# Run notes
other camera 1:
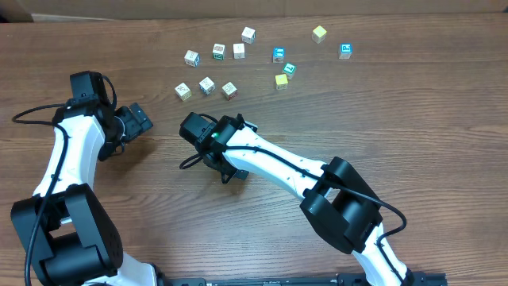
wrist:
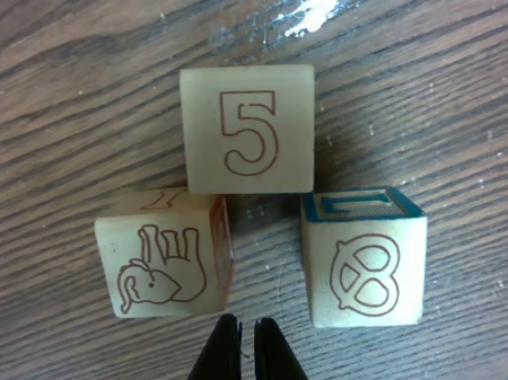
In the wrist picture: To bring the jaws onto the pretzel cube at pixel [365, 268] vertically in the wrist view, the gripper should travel 0.02m up.
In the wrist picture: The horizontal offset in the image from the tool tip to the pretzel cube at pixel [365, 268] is 0.03m right.
